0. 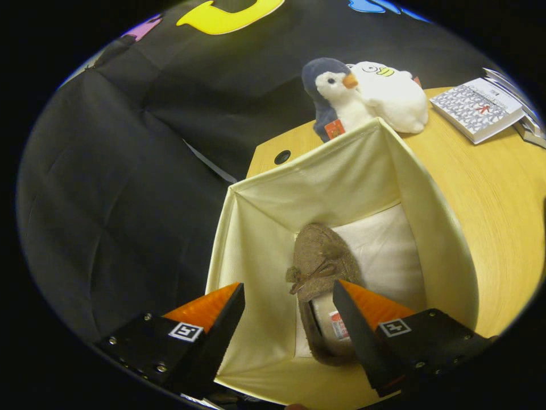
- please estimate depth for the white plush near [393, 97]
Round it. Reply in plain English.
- Measured from the camera, the white plush near [393, 97] is 21 centimeters away.
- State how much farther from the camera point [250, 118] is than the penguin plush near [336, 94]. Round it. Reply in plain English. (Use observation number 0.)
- Taking the penguin plush near [336, 94] as the reference, point [250, 118] is farther away by 36 centimeters.
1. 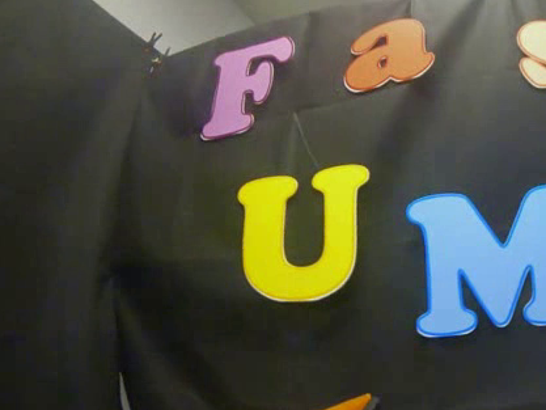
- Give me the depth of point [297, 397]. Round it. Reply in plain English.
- From the viewpoint of this photo, point [297, 397] is 84 centimeters away.
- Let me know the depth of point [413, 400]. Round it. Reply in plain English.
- By my estimate, point [413, 400] is 71 centimeters from the camera.
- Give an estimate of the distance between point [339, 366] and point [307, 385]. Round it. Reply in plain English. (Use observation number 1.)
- In the real scene, point [339, 366] and point [307, 385] are separated by 10 centimeters, point to point.
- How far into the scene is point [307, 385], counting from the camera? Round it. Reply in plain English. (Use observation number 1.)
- Looking through the camera, point [307, 385] is about 84 centimeters away.
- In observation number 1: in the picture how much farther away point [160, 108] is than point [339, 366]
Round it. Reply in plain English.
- Point [160, 108] is more remote from the camera than point [339, 366] by 51 centimeters.
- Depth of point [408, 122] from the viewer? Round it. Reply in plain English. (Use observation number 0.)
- The depth of point [408, 122] is 24 centimeters.
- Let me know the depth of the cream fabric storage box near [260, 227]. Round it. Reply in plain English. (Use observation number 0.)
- In camera coordinates, the cream fabric storage box near [260, 227] has a depth of 24 centimeters.
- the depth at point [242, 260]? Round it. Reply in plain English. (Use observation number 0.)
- Along the camera's viewing axis, point [242, 260] is 19 centimeters out.
